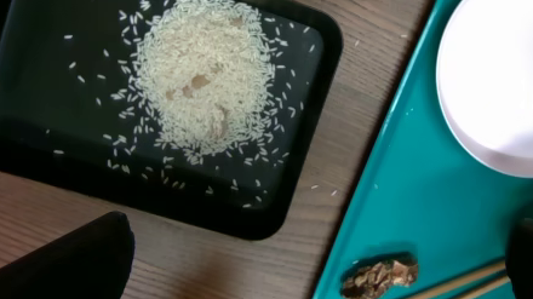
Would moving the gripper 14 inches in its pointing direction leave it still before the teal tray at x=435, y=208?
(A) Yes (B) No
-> B
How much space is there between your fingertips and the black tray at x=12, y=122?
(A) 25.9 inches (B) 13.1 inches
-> B
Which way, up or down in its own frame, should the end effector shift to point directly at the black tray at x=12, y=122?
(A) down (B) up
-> A
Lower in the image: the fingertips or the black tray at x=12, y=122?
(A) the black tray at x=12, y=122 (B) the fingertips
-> B
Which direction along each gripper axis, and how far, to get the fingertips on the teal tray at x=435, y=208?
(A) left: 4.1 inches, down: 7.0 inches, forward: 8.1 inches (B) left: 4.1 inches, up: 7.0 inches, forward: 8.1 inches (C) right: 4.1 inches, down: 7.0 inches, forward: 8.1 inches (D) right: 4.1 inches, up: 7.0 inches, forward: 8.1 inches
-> C
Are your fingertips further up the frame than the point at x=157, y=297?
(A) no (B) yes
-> B
